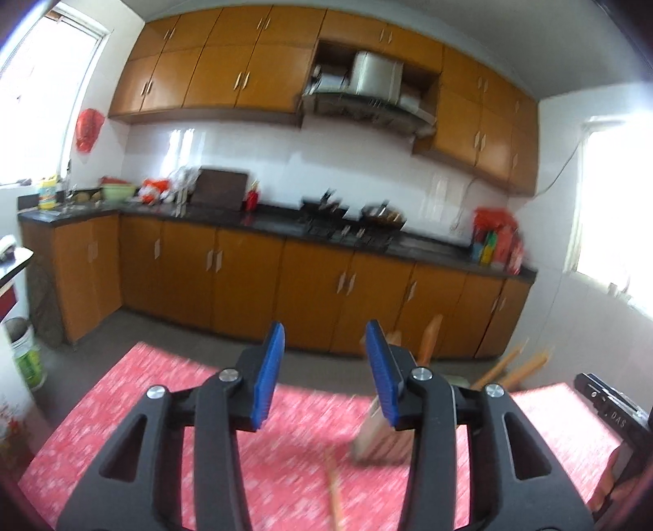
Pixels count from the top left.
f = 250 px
Subtracting the depth of the perforated utensil holder seen at <377, 445> from that of pixel <165, 123> gives 1.30 meters.
In terms of distance to the camera, between pixel <209, 265> and pixel <137, 192> the larger belongs to pixel <137, 192>.
Out of pixel <301, 242> and pixel <286, 449>, the one further from the camera is pixel <301, 242>.
The z-distance from the camera to pixel <475, 302> is 1.52 meters.
The depth of pixel <502, 285> is 1.50 meters.
